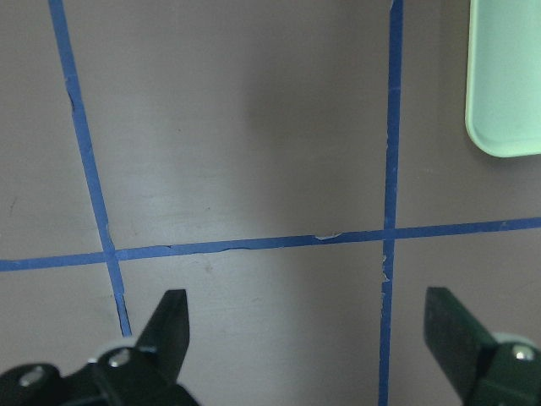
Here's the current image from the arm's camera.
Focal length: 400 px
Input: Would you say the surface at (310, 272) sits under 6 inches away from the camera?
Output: No
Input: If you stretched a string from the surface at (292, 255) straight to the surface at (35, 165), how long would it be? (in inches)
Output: Approximately 8.7 inches
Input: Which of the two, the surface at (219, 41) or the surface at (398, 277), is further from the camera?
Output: The surface at (398, 277)
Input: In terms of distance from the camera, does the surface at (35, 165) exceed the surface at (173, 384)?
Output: Yes
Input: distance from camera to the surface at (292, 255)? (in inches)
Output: Approximately 13.6 inches
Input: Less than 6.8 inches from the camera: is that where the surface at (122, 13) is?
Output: No
